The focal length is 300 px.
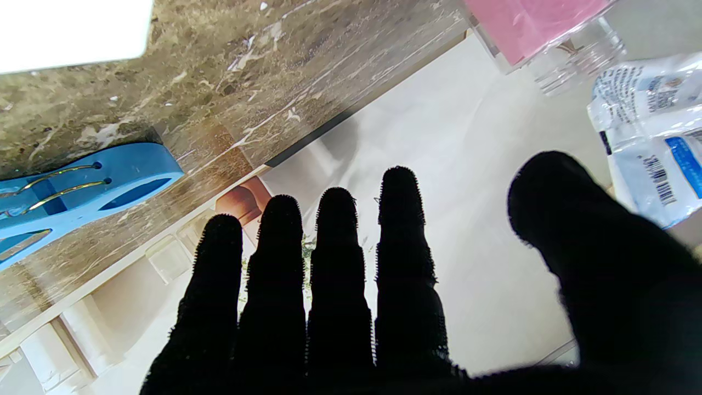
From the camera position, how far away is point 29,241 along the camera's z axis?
182mm

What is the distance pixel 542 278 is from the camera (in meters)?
0.616

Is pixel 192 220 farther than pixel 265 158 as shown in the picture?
Yes

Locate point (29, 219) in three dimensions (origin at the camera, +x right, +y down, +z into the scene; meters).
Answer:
(-0.167, 0.013, 0.158)

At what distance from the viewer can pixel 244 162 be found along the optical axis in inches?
16.16

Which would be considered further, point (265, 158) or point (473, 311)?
point (473, 311)

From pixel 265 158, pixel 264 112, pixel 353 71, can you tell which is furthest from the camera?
pixel 265 158

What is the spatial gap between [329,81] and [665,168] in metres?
0.285

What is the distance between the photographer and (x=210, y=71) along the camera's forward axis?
7.17 inches

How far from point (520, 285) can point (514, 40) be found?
583 millimetres

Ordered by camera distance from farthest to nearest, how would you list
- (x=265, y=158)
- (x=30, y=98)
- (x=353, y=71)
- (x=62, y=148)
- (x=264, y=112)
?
(x=265, y=158), (x=353, y=71), (x=264, y=112), (x=62, y=148), (x=30, y=98)

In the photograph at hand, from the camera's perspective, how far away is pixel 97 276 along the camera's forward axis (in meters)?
0.464

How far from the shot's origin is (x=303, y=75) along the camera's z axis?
27.2 centimetres

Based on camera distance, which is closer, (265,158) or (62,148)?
(62,148)

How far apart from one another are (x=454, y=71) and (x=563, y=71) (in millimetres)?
488

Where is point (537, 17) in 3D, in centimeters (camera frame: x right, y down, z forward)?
(11.6, -10.5, 17.4)

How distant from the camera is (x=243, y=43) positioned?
0.178 m

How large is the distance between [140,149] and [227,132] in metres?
0.095

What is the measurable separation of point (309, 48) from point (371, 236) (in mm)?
448

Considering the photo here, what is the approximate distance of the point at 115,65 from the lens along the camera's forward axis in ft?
0.445

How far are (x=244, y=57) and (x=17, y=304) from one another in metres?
0.418

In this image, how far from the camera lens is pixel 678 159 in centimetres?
18.9

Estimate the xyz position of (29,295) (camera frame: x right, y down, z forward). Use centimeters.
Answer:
(-37.1, 11.9, 34.9)
